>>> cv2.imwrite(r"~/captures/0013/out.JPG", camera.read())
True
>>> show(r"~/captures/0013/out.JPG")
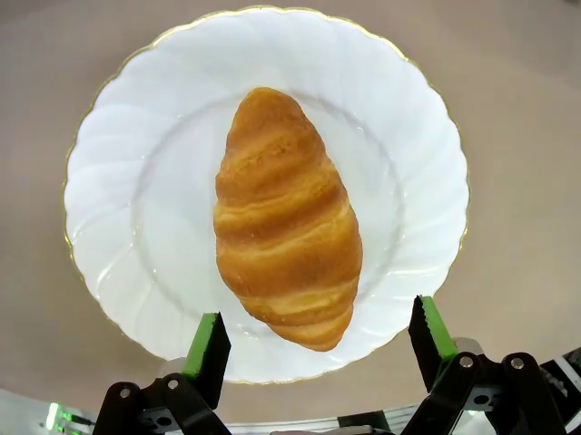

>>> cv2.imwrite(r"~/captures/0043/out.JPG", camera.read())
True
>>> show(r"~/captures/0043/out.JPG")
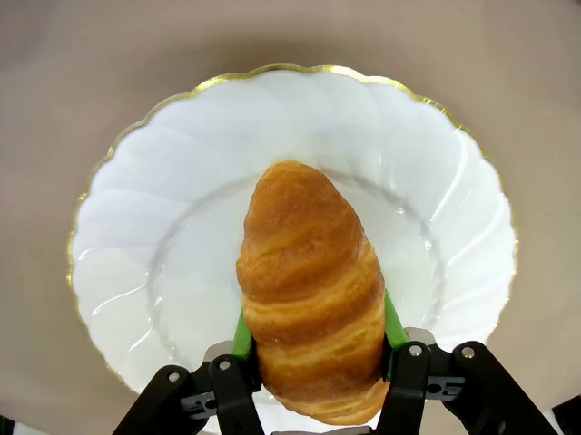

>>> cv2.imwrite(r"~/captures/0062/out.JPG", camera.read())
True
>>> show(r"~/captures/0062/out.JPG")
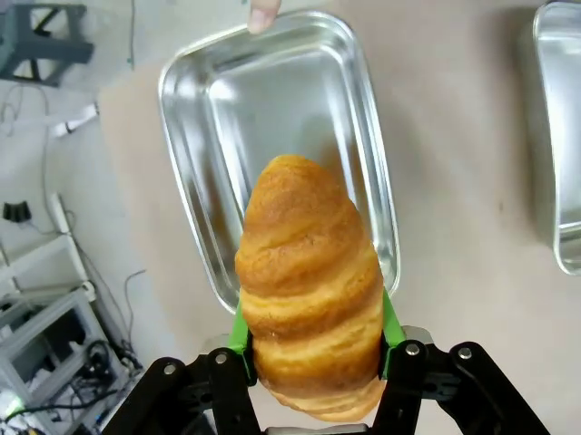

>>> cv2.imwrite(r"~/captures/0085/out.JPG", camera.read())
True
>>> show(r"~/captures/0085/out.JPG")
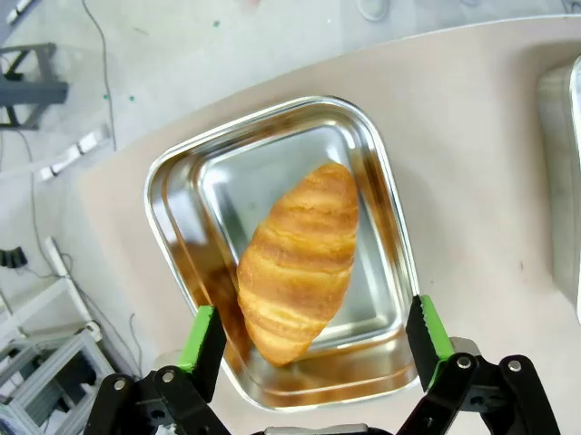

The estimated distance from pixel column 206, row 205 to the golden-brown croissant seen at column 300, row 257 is 7.6 cm.
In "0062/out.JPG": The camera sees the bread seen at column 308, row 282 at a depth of 10.4 cm.
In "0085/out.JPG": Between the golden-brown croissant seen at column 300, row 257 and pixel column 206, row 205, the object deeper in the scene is pixel column 206, row 205.
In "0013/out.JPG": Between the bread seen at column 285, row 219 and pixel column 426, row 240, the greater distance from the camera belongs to pixel column 426, row 240.
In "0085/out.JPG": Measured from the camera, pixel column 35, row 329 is 163.2 cm away.
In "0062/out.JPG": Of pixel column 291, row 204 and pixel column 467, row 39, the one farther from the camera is pixel column 467, row 39.
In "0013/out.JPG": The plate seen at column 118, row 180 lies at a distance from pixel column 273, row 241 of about 8.4 cm.
